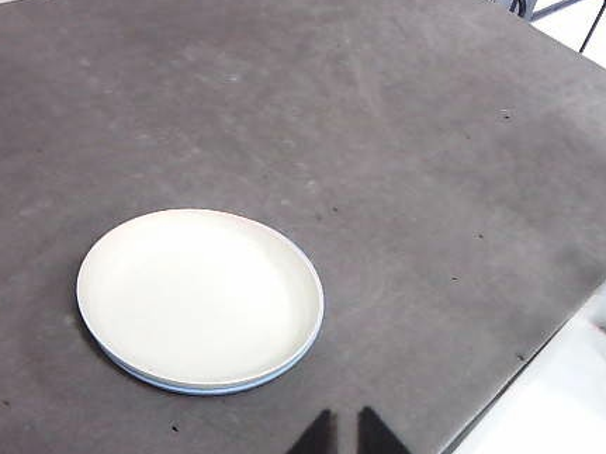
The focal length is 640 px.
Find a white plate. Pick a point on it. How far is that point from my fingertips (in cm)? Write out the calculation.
Where the fingertips would meet: pixel (353, 427), depth ≈ 12.3 cm
White plate: pixel (198, 298), depth ≈ 57.3 cm
Forward = object depth - fingertip depth = 57.3 - 12.3 = 45.0 cm
Right of the fingertips ≈ -13.5 cm
Down from the fingertips ≈ -0.8 cm
Straight-line distance = sqrt(forward^2 + right^2 + down^2) = sqrt(45.0^2 + (-13.5)^2 + (-0.8)^2) = 47.0 cm
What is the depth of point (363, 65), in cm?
90.5
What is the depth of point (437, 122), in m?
0.85
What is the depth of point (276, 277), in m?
0.60
